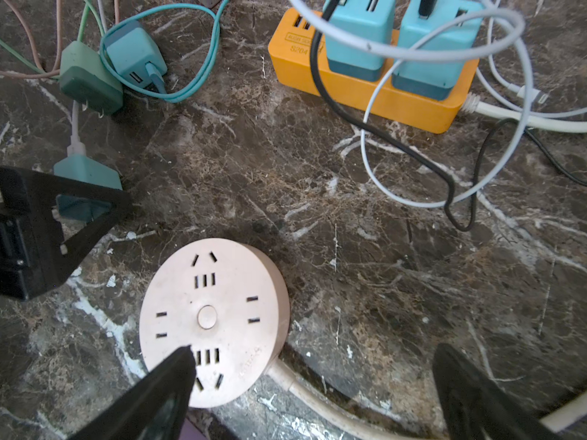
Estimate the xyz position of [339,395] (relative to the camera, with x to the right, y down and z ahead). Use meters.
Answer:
(0.033, 0.113, 0.168)

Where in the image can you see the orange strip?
(365, 99)

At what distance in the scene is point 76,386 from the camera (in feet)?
0.706

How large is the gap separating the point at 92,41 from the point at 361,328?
1.332 feet

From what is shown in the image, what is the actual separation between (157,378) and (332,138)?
0.186m

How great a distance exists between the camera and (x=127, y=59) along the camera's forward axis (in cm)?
24.5

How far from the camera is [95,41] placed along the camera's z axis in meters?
0.300

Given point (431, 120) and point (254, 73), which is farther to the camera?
point (254, 73)

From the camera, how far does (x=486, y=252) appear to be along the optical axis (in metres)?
0.163

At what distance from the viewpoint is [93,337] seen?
0.221 m

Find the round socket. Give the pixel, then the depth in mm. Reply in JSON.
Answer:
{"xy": [224, 304], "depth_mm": 170}

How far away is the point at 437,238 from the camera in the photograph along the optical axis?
173 millimetres

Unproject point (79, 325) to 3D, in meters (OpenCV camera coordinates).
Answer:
(-0.181, 0.084, 0.226)

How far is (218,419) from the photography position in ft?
0.603

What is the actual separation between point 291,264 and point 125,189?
175 mm

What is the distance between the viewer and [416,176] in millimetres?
185

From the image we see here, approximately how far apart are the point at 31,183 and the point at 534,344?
31.0 cm

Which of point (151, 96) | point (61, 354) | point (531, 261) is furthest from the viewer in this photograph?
point (151, 96)

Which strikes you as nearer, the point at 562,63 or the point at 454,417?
the point at 454,417
